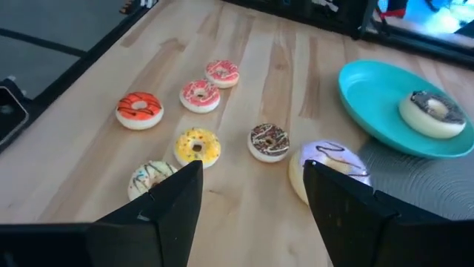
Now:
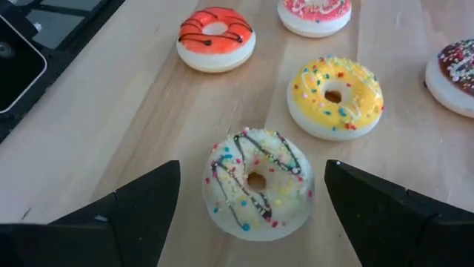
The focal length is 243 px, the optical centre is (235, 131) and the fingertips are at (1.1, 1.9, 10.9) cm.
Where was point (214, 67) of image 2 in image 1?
[136, 126]
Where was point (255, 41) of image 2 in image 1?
[163, 113]
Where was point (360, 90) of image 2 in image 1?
[208, 145]
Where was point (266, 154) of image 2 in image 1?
[160, 172]
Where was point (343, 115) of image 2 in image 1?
[196, 157]
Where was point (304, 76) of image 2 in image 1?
[182, 137]
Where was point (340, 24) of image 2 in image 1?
[211, 108]
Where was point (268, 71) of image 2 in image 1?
[168, 130]
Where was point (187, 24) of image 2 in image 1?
[123, 101]
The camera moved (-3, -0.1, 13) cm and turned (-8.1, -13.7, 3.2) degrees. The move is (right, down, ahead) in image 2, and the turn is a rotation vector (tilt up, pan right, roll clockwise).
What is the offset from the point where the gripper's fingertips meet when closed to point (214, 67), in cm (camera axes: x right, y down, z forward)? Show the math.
Same point in image 1: (136, 126)
Lens distortion: small
Corrected for the turn = (136, 126) rotated by (8.1, 13.7, -3.2) degrees = (197, 96)
Disparity in y = 96 − 67 = 29 px
Pixels from centre = 96 − 131 = -35 px
Depth = (focal length × move down − pixels from centre × move ahead) ÷ disparity = (243 × (-0.1) − (-35) × 13) ÷ 29 = (-24.3 − (-455)) ÷ 29 = 430.7 ÷ 29 = 14.9 cm
Right of the camera = (x − centre x) × depth ÷ focal length = (214 − 235) × 14.9 ÷ 243 = -1.3 cm
Down from the camera = (y − centre y) × depth ÷ focal length = (67 − 131) × 14.9 ÷ 243 = -3.9 cm
Offset = (right, down, depth) − fingertips = (-1.3, -3.9, 14.9) − (1.1, 1.9, 10.9) = (-2.4, -5.8, 4.0) cm
If I closed now, would that point be between the fingertips? no
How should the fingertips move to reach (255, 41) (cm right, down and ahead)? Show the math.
Same point in image 1: (163, 113)
Lens distortion: small
Corrected for the turn = (163, 113) rotated by (8.1, 13.7, -3.2) degrees = (221, 82)
Disparity in y = 82 − 41 = 41 px
Pixels from centre = 82 − 131 = -49 px
Depth = (focal length × move down − pixels from centre × move ahead) ÷ disparity = (243 × (-0.1) − (-49) × 13) ÷ 41 = (-24.3 − (-637)) ÷ 41 = 612.7 ÷ 41 = 14.9 cm
Right of the camera = (x − centre x) × depth ÷ focal length = (255 − 235) × 14.9 ÷ 243 = 1.2 cm
Down from the camera = (y − centre y) × depth ÷ focal length = (41 − 131) × 14.9 ÷ 243 = -5.5 cm
Offset = (right, down, depth) − fingertips = (1.2, -5.5, 14.9) − (1.1, 1.9, 10.9) = (0.1, -7.4, 4.0) cm
If I closed now, would that point be between the fingertips? no
